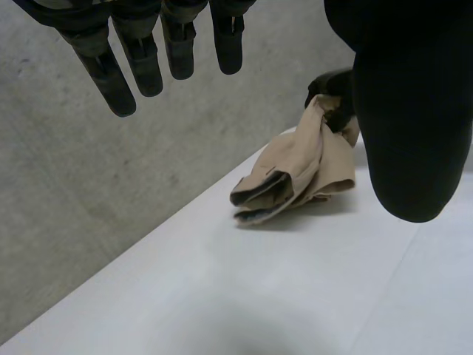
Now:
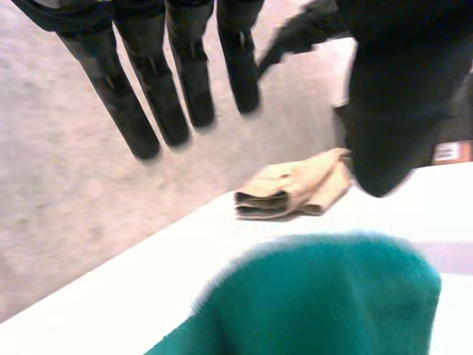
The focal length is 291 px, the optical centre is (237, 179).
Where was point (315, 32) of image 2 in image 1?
out of view
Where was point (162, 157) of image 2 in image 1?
[220, 104]
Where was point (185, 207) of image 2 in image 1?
[247, 149]
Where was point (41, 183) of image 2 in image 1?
[123, 142]
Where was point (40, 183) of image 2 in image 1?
[121, 142]
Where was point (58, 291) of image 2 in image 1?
[153, 230]
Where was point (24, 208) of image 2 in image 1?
[114, 165]
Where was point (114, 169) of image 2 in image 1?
[178, 121]
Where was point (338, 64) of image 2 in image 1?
out of view
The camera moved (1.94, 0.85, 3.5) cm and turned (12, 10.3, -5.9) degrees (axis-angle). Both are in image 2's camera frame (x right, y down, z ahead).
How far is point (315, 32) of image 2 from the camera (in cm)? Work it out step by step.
Match in image 1: out of view, so can't triangulate
Depth by eye ≈ 28.5 cm
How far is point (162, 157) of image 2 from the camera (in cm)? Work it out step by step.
Match in image 1: (220, 104)
Lens distortion: small
With the camera's turn undone = (220, 104) rotated by (-12, -10.3, 5.9) degrees = (172, 162)
Disparity in x = 172 - 162 = 10 px
Pixels from centre = 172 - 237 = -65 px
Depth = (focal length · move right - pixels from centre · move ahead) / disparity = (291 · 1.94 - (-65) · 3.5) / 10 = (564.54 - (-227.5)) / 10 = 792.04 / 10 = 79.2 cm
